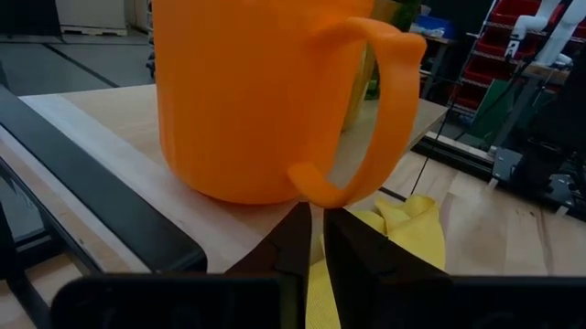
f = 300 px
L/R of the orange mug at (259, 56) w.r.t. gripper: Left
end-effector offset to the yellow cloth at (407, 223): 12 centimetres right, 12 centimetres down, 19 centimetres forward
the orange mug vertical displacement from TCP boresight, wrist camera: 6 centimetres up
